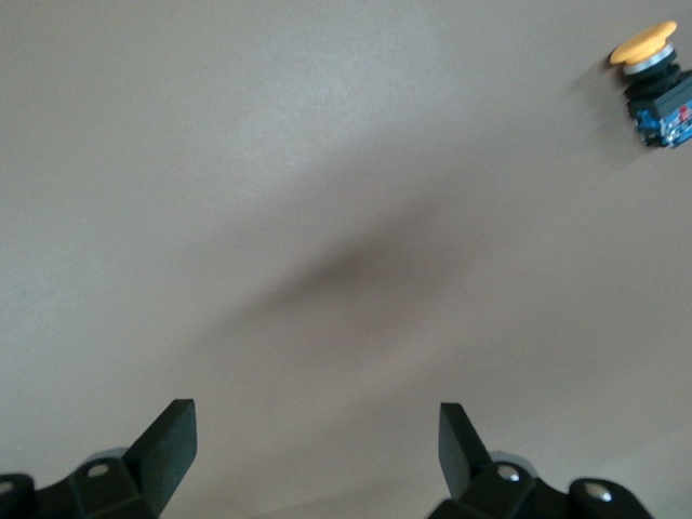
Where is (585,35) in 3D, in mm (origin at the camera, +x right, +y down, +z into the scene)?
(174, -166, 304)

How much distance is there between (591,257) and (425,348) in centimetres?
16.0

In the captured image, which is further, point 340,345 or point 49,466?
point 49,466

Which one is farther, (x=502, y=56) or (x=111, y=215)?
(x=111, y=215)

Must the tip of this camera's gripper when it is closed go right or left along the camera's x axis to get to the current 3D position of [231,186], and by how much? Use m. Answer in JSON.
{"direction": "left", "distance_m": 0.082}

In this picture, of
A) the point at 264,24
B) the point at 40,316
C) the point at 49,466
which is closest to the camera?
the point at 264,24

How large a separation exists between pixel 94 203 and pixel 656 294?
0.479 meters

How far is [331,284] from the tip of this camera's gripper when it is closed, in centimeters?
19.6

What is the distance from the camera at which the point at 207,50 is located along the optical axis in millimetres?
305

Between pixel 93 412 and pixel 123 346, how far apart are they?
0.256 feet

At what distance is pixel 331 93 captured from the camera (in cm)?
31.4

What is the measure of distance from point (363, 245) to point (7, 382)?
1.141 feet

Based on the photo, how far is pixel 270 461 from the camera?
0.403 metres

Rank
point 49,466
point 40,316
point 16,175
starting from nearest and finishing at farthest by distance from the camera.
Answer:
point 16,175, point 40,316, point 49,466

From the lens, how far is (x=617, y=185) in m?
0.334

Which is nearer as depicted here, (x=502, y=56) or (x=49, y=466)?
(x=502, y=56)

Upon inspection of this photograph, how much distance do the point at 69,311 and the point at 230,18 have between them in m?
0.276

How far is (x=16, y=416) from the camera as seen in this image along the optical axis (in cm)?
38.8

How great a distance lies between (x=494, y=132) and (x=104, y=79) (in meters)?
0.298

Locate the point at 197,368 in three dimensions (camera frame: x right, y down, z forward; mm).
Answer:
(-136, 96, 376)

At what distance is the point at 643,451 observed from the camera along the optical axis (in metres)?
0.404

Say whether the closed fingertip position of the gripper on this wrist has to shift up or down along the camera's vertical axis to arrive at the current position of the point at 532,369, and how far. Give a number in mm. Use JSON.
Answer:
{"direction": "down", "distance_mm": 39}

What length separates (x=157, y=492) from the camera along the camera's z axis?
11.9 cm

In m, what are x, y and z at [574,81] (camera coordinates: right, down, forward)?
(0.170, -0.136, 0.313)

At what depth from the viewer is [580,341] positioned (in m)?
0.371

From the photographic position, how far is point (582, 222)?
1.122 ft

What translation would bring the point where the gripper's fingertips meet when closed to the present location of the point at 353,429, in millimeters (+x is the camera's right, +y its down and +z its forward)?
(15, 100, 230)
